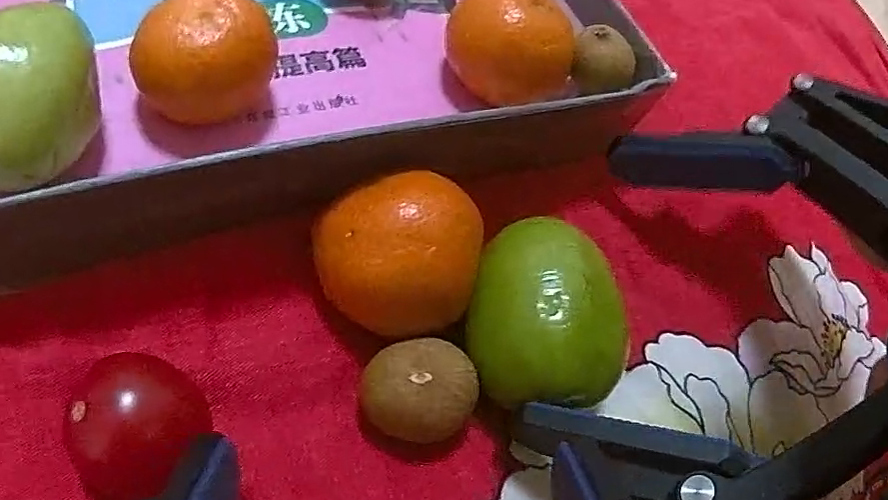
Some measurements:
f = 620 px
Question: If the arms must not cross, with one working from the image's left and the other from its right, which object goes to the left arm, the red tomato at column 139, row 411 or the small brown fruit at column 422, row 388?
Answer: the red tomato

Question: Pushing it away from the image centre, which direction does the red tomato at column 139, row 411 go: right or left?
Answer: left

